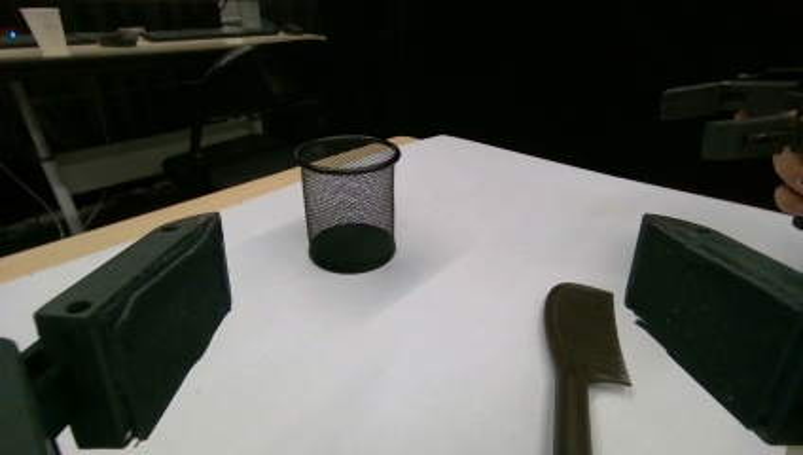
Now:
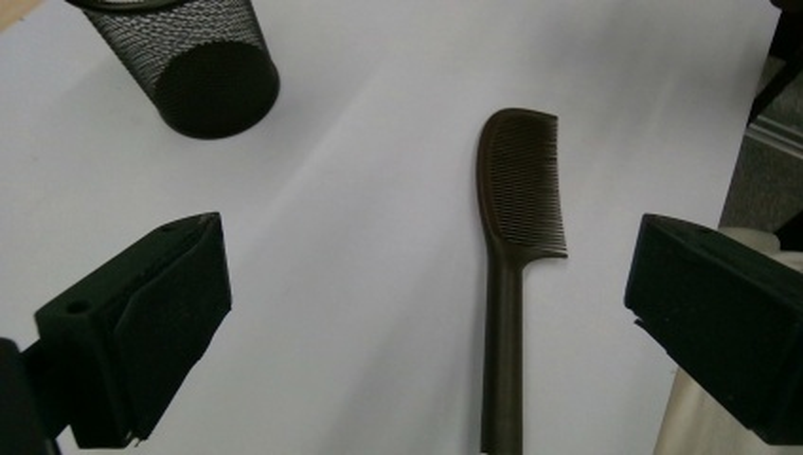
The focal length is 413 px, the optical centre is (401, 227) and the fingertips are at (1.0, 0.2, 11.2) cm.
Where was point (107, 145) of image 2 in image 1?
[266, 267]
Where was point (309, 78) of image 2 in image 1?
[418, 250]
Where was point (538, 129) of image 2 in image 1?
[596, 297]
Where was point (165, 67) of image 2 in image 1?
[325, 228]
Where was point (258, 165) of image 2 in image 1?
[369, 293]
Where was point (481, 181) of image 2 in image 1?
[549, 322]
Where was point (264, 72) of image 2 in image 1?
[386, 242]
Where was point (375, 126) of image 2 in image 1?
[464, 281]
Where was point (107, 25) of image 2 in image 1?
[316, 181]
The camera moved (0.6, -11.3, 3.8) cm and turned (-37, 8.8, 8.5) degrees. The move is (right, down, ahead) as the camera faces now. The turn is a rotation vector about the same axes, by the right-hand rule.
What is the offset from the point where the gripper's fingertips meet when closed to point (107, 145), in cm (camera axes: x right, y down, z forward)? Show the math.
Match in image 1: (266, 267)
Lens distortion: small
Without the rotation = (266, 267) rotated by (37, -8.8, -8.5) degrees = (148, -1)
Disparity in y = -1 - 145 = -146 px
Pixels from centre = -1 - 227 = -228 px
Depth = (focal length * move down - pixels from centre * move ahead) / disparity = (413 * (-11.3) - (-228) * 3.8) / (-146) = (-4666.9 - (-866.4)) / (-146) = -3800.5 / (-146) = 26.0 cm
Right of the camera: about -18.8 cm
Down from the camera: about -5.3 cm
Offset = (right, down, depth) - fingertips = (-18.8, -5.3, 26.0) - (1.0, 0.2, 11.2) = (-19.8, -5.5, 14.8) cm
Between the fingers? no
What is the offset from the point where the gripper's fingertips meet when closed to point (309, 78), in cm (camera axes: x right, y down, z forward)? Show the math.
Match in image 1: (418, 250)
Lens distortion: small
Without the rotation = (418, 250) rotated by (37, -8.8, -8.5) degrees = (330, -48)
Disparity in y = -48 - 78 = -126 px
Pixels from centre = -48 - 227 = -275 px
Depth = (focal length * move down - pixels from centre * move ahead) / disparity = (413 * (-11.3) - (-275) * 3.8) / (-126) = (-4666.9 - (-1045)) / (-126) = -3621.9 / (-126) = 28.7 cm
Right of the camera = (x - centre x) * depth / focal length = (309 - 401) * 28.7 / 413 = -6.4 cm
Down from the camera = (y - centre y) * depth / focal length = (78 - 227) * 28.7 / 413 = -10.4 cm
Offset = (right, down, depth) - fingertips = (-6.4, -10.4, 28.7) - (1.0, 0.2, 11.2) = (-7.4, -10.6, 17.5) cm
Between the fingers? no
